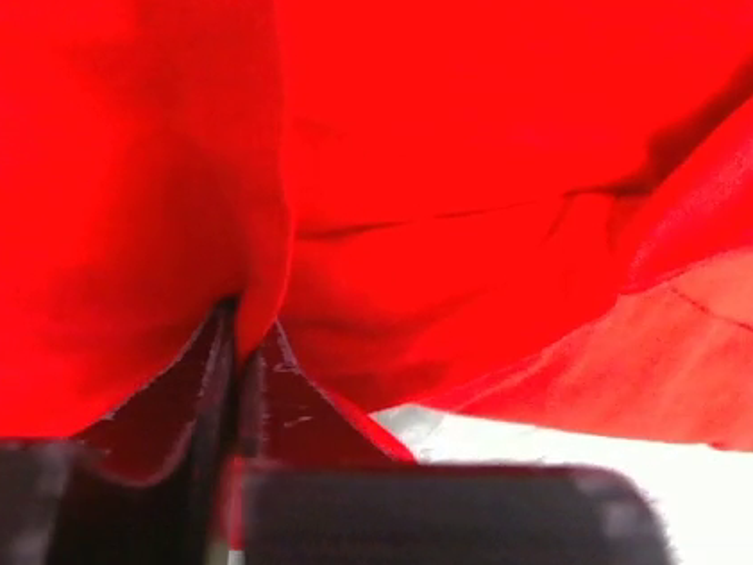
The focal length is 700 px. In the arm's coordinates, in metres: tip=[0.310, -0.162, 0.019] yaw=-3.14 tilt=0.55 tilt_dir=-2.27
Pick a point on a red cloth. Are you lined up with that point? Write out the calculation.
Red cloth: at (521, 147)
Going straight down, the gripper lands at: (238, 310)
Error right in the picture ~ 0.063 m
Error up in the picture ~ 0.032 m
Picture right, in the arm's axes = (cos(yaw), sin(yaw)) = (cos(-3.14), sin(-3.14)) = (-1.000, -0.002)
Picture up, in the arm's axes = (-sin(yaw), cos(yaw)) = (0.002, -1.000)
Move = error right * picture right + error up * picture up = 0.063 * (-1.000, -0.002) + 0.032 * (0.002, -1.000) = (-0.063, -0.032) m
Goal = tip + move = (0.310, -0.162) + (-0.063, -0.032) = (0.247, -0.194) m
Length of the move = sqrt((-0.063)**2 + (-0.032)**2) = 0.071 m
Lined up (within 0.02 m)? 0.071 >= 0.02, so no
